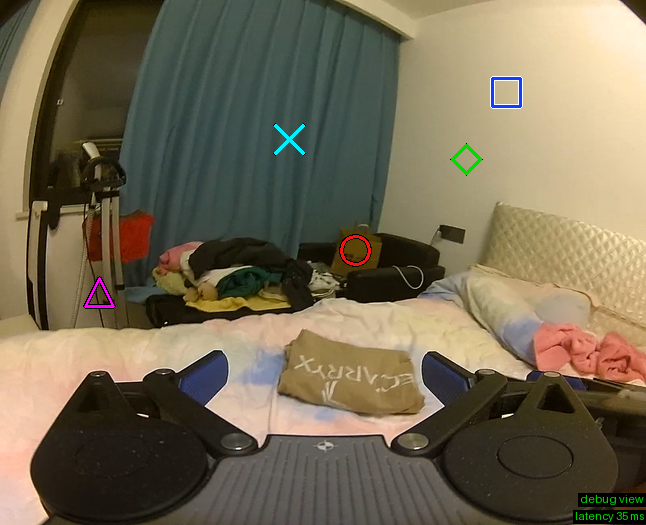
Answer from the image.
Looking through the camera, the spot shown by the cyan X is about 168.2 cm away.
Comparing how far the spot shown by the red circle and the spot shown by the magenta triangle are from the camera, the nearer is the spot shown by the magenta triangle.
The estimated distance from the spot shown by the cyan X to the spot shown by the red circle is 80.1 cm.
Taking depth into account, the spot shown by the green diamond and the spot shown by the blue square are 52.0 cm apart.
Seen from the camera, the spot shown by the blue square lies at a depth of 125.9 cm.
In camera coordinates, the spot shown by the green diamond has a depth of 158.2 cm.
